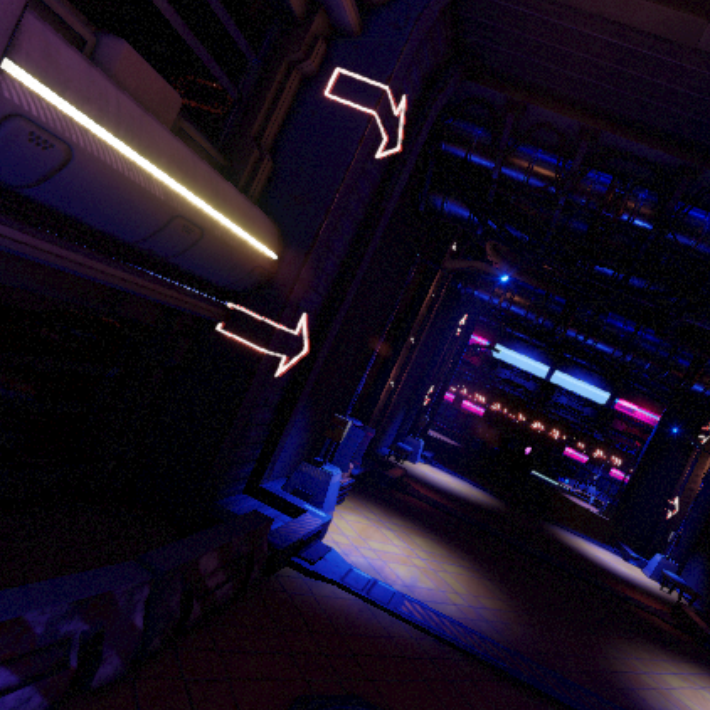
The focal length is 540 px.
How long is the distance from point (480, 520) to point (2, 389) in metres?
14.6

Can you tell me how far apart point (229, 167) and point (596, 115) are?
22.0 feet

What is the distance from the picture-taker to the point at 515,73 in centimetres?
984

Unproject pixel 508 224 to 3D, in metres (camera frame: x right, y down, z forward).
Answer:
(3.62, -3.00, 12.26)

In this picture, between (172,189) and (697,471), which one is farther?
(697,471)

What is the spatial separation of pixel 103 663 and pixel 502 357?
1575 inches

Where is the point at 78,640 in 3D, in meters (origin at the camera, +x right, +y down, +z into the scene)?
(-2.12, 2.24, 4.41)

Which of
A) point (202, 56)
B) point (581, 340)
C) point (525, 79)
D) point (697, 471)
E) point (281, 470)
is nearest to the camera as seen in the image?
point (202, 56)

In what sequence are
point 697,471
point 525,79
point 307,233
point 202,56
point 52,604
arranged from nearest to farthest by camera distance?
point 52,604
point 202,56
point 307,233
point 525,79
point 697,471

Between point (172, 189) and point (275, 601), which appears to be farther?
point (275, 601)

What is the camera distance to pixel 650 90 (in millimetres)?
8402

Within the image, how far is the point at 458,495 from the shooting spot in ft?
66.8

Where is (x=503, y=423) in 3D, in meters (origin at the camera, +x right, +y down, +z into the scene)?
(16.02, 7.28, 55.17)

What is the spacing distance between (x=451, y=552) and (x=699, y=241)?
8751 millimetres

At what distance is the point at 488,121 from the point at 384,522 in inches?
370

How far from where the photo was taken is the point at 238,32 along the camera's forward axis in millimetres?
7389

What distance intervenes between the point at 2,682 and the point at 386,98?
314 inches

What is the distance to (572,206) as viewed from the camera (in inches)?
438

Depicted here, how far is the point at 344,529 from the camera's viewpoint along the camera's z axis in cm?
1112

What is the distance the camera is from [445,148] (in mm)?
11781

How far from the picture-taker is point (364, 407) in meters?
16.6

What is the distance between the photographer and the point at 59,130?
445 centimetres

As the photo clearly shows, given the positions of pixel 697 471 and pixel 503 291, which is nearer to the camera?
pixel 503 291
